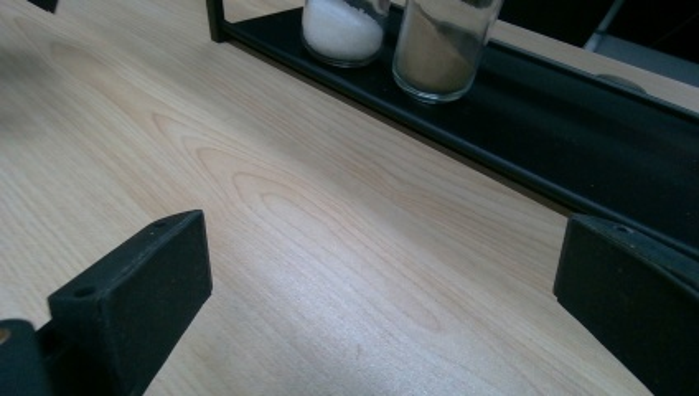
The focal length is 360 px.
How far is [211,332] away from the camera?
0.423 ft

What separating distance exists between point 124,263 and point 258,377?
0.246ft

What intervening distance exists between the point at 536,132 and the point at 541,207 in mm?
70

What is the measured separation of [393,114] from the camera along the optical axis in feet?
0.78

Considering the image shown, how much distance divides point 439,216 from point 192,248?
0.439ft

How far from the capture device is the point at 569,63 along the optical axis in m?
0.40

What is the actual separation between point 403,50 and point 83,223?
8.18 inches

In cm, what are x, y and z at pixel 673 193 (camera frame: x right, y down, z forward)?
(19.8, -0.2, 21.7)

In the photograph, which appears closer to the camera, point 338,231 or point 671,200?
point 338,231

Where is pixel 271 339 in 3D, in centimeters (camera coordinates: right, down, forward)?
(-2.8, 5.2, 13.0)

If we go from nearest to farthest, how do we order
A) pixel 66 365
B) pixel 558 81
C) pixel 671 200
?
pixel 66 365 < pixel 671 200 < pixel 558 81

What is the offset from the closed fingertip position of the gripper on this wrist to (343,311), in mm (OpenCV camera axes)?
(-11, 38, 30)

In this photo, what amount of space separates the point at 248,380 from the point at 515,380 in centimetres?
9.6

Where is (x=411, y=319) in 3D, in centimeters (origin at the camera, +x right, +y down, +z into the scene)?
(2.5, 4.9, 14.3)

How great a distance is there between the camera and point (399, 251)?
168mm

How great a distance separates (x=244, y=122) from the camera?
225 millimetres

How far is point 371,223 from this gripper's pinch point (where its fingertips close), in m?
0.07

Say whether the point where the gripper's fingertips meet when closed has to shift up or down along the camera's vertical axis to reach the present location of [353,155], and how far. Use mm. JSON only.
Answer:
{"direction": "up", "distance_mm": 32}

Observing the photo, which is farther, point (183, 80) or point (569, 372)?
point (183, 80)

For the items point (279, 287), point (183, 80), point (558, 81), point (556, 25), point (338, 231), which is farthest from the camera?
point (556, 25)

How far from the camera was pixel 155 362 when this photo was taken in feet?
0.23

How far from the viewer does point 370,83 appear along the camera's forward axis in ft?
0.88

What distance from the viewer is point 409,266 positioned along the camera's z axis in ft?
0.53

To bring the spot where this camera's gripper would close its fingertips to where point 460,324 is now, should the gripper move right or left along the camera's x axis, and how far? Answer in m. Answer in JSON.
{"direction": "right", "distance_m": 0.037}

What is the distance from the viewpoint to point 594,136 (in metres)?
0.26

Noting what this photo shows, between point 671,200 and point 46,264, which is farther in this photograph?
point 671,200

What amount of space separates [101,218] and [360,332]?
12.3 cm
